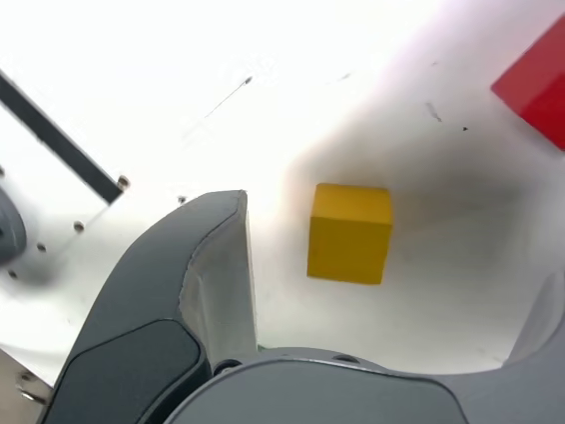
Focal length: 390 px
For the red cube at (x=530, y=87) to end up at the yellow cube at (x=350, y=220), does it shift right or left?
Options: right | left
Answer:
left
Does the yellow cube at (x=350, y=220) have a width below 2cm?
Options: Yes | No
Answer:
No
Which way in the image, up or down, should the robot move the red cube at (x=530, y=87) to put it at the yellow cube at (x=350, y=220)?
Options: up | down
Answer:
down
